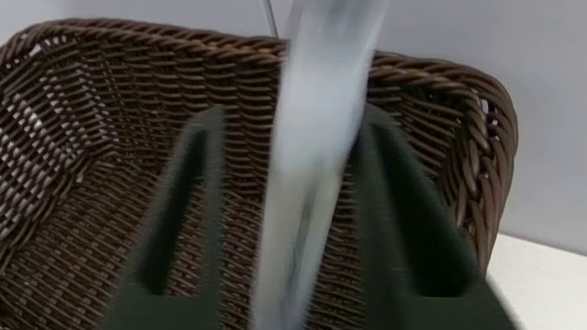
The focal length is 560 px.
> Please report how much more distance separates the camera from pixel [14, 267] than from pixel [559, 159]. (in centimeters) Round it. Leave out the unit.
8
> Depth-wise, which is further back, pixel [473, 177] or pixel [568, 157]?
pixel [568, 157]
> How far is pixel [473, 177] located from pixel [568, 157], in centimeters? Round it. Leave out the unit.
8
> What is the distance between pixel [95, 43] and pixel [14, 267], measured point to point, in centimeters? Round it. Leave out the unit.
15
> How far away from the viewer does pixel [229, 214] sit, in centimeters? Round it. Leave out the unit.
34
